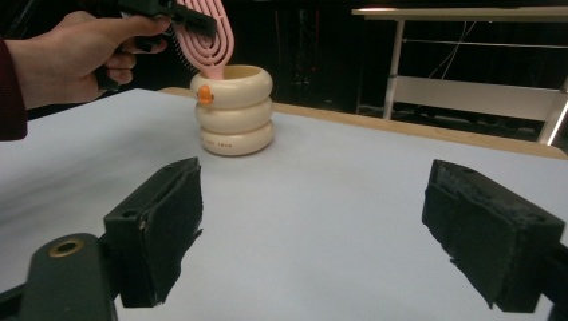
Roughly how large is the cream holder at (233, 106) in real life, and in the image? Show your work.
Real size ≈ 9.3 cm
Edges: (196, 112), (271, 108)
Size in the image = √((271 - 196)² + (112 - 108)²) = 75 px
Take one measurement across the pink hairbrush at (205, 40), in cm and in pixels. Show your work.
Real size ≈ 6.4 cm
Edges: (177, 40), (233, 40)
Size in the image = 233 - 177 = 56 px
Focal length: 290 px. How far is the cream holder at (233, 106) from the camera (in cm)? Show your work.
Distance = focal length × real size / size in the image = 290 × 9.3 / 75 = 36.0 cm
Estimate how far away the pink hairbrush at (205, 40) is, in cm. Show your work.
Distance = focal length × real size / size in the image = 290 × 6.4 / 56 = 33.1 cm
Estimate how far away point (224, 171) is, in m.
0.347
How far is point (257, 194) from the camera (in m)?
0.306
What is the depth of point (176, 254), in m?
0.080
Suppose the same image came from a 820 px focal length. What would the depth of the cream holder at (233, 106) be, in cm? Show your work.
Distance = focal length × real size / size in the image = 820 × 9.3 / 75 = 101.7 cm
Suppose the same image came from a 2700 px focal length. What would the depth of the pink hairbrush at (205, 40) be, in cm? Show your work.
Distance = focal length × real size / size in the image = 2700 × 6.4 / 56 = 308.6 cm
